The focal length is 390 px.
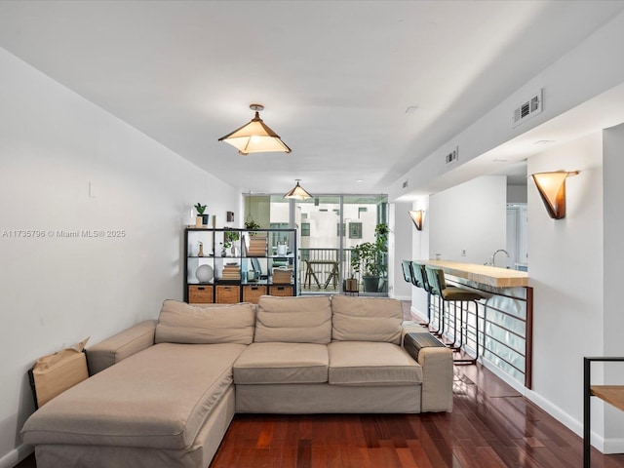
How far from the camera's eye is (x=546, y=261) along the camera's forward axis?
338cm

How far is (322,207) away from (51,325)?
292 inches

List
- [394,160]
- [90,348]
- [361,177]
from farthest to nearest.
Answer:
[361,177] → [394,160] → [90,348]

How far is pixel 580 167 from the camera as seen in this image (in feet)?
9.83

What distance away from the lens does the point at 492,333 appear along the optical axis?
14.4ft

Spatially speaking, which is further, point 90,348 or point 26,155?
point 90,348

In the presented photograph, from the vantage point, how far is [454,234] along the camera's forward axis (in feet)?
22.2

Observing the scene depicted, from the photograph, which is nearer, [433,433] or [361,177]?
[433,433]

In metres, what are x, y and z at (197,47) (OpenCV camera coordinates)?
(-0.68, -1.11, 2.33)

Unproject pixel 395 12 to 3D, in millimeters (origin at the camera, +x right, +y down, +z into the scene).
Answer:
(414, -1103, 1960)

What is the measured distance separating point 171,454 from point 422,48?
2765 mm

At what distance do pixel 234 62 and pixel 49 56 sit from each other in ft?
3.77

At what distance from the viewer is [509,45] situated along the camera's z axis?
2264mm

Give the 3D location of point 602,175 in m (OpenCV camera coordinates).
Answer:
(2.04, -0.41, 2.77)

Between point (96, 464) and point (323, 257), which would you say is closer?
point (96, 464)

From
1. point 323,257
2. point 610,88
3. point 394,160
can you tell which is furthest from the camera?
point 323,257

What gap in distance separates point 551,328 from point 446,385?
1010mm

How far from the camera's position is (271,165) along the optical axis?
20.3 feet

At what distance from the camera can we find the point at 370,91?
3010 mm

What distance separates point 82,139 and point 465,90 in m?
3.05

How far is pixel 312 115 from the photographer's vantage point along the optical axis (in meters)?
3.62

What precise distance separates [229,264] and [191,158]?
161 centimetres

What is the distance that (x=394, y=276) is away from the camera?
915cm
